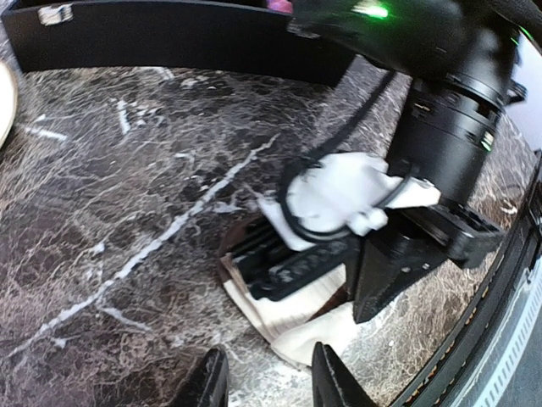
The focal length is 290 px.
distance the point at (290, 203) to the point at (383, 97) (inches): 10.8
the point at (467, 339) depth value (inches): 8.6
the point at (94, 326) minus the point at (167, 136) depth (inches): -2.7
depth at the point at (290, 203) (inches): 4.7
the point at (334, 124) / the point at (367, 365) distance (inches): 8.7
